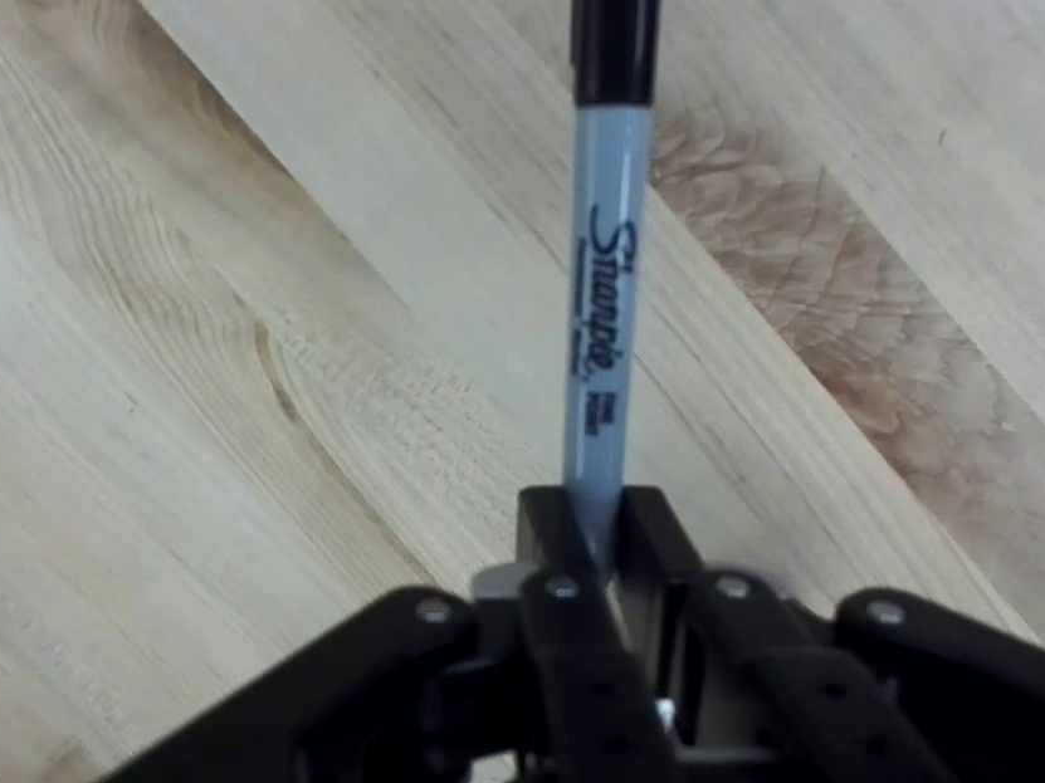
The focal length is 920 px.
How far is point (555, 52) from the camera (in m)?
0.292
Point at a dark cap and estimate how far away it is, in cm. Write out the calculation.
Location: (616, 73)
Opposite edges: (571, 53), (655, 53)
Apparent span = 655 − 571 = 84 px
Physical span ≈ 1.3 cm
Distance from the camera = focal length × physical span / apparent span = 920 × 1.3 / 84 = 14.2 cm
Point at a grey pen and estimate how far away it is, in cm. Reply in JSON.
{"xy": [594, 416], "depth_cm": 15.5}
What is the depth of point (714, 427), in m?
0.305
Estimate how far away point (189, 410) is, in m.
0.332
